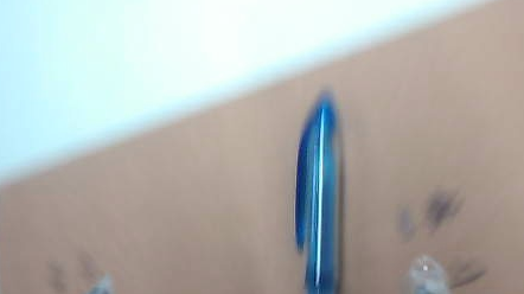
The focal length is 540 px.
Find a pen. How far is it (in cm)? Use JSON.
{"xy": [317, 179], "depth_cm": 20.1}
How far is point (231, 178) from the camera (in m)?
0.217
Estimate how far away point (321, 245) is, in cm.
19.6
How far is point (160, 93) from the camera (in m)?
0.234
